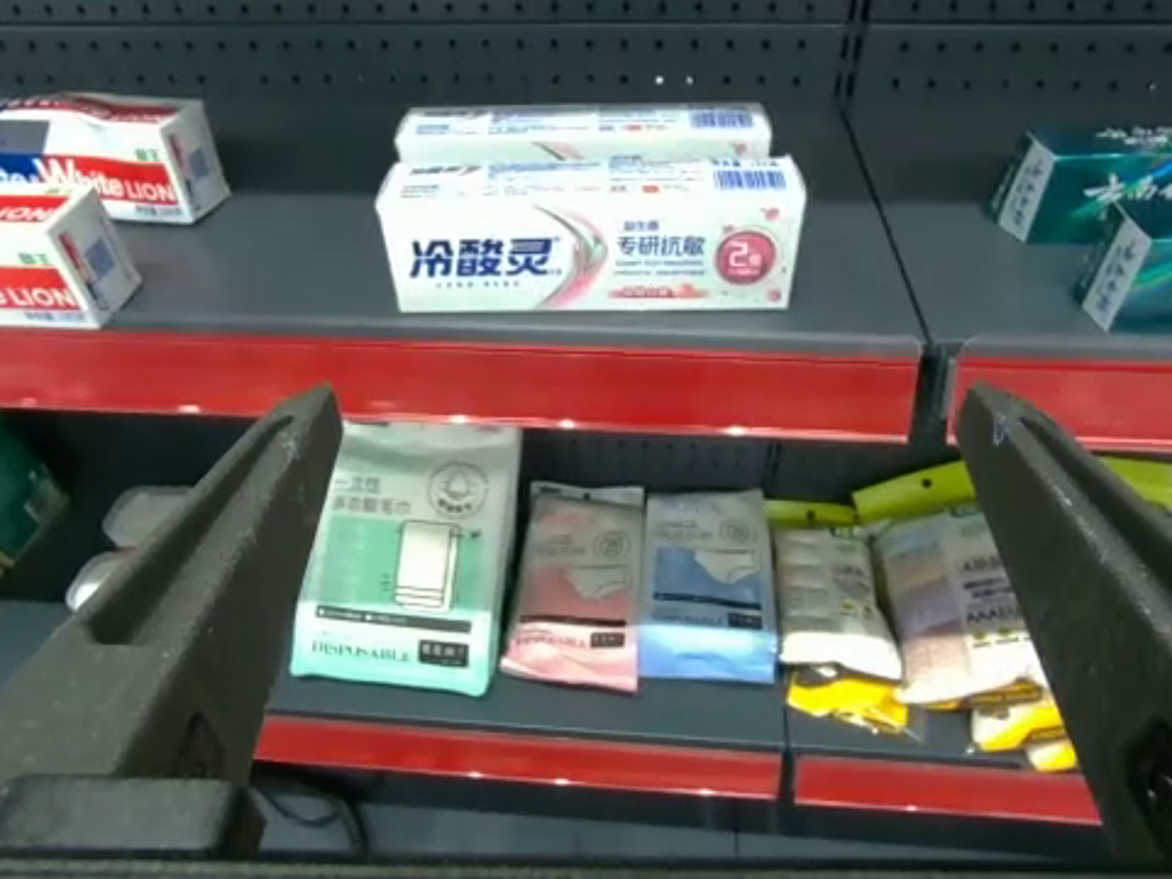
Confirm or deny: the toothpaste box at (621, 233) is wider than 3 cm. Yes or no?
Yes.
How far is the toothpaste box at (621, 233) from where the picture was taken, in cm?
35.6 cm from the camera.
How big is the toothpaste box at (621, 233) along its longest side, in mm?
Looks like 183 mm.
